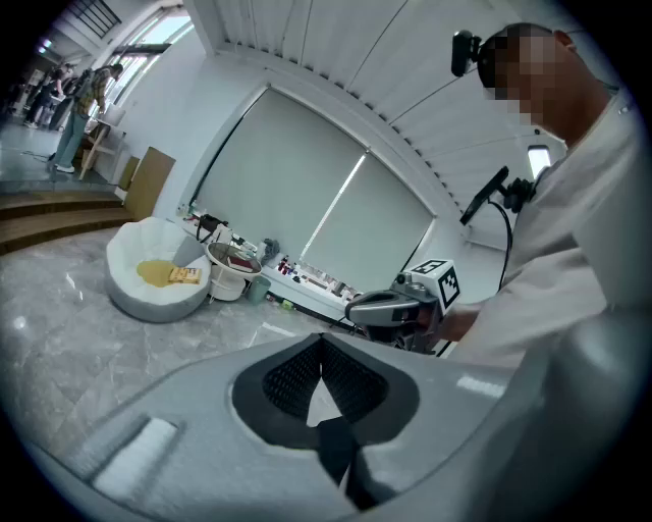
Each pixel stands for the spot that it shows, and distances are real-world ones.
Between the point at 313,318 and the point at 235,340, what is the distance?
1219mm

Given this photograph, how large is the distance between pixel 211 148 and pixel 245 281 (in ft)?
5.564

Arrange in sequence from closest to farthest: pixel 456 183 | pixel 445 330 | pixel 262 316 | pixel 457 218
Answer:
pixel 445 330 < pixel 262 316 < pixel 456 183 < pixel 457 218

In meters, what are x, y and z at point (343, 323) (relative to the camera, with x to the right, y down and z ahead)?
(0.289, 0.975, 2.229)

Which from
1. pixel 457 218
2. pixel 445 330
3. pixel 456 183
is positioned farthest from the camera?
pixel 457 218

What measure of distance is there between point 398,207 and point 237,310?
100.27 inches

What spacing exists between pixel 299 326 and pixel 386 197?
2.166 metres

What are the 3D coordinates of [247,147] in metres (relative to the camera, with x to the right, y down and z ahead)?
(-1.009, -1.462, 1.611)

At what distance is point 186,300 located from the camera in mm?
839

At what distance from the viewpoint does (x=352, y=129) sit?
1681 mm

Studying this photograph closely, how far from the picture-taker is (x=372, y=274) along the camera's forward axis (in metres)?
2.369

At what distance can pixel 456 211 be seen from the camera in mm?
2186

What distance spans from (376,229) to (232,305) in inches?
82.24

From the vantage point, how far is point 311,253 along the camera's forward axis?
2.091 m

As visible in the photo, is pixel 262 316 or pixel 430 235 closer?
pixel 262 316

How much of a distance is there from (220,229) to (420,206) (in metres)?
2.968

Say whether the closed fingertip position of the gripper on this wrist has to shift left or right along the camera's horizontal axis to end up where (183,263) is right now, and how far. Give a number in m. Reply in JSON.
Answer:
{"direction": "left", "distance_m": 1.227}

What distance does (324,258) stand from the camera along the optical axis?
7.038 feet

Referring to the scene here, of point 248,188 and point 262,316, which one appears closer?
point 262,316

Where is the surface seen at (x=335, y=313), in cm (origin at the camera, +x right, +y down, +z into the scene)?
(16.2, 80.7, 222.7)

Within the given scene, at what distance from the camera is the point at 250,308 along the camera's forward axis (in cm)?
150.9

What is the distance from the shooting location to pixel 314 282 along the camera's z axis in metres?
2.190

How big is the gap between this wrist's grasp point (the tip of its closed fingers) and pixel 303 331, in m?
1.782

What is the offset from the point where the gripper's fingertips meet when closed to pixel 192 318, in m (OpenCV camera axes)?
(-1.032, 0.402, 0.817)

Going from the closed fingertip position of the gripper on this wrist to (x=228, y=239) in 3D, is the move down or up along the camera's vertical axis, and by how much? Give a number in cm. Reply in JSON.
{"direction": "up", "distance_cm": 30.0}

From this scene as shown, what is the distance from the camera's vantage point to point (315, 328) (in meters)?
1.891

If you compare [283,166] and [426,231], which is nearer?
[283,166]
